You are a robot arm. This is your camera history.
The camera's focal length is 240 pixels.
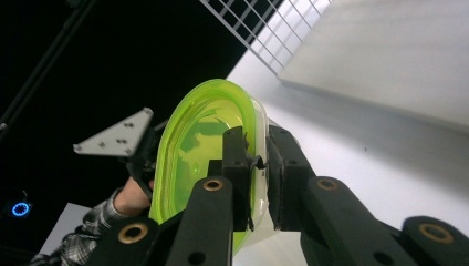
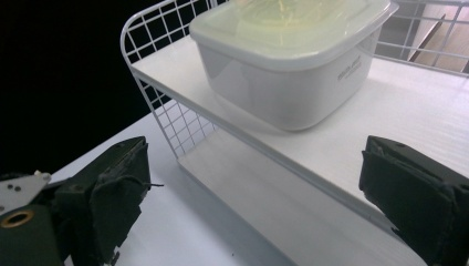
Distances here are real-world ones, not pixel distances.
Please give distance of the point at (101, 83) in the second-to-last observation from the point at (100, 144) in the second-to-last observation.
87.7 centimeters
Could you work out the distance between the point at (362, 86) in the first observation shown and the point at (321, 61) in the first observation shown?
8.5 centimeters
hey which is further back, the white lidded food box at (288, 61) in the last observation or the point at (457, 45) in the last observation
the point at (457, 45) in the last observation
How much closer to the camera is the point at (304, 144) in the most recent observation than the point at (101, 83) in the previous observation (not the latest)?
84.9 centimeters
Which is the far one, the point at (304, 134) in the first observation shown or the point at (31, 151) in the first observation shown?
the point at (31, 151) in the first observation shown
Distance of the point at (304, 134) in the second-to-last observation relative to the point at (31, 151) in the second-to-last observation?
117.0 centimeters
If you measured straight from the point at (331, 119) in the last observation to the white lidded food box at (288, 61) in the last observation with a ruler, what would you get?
7.1 centimeters
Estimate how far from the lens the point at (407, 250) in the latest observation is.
27.1 centimeters
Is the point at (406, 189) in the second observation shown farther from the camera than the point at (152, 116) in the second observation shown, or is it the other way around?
the point at (152, 116) in the second observation shown
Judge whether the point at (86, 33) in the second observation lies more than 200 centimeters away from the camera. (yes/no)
no
